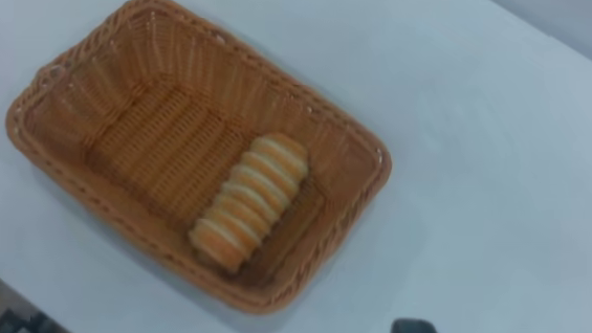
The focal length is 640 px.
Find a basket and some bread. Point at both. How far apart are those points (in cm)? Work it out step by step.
Basket: at (52, 145), depth ≈ 57.8 cm
Bread: at (248, 202), depth ≈ 56.5 cm
Gap in the image plane ≈ 18.4 cm
Depth gap = 57.8 - 56.5 = 1.3 cm
Straight-line distance = √(gap in the image plane² + depth gap²) = √(18.4² + 1.3²) = 18.4 cm
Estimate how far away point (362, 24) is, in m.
0.709
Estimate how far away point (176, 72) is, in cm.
65.3
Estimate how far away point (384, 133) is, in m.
0.663
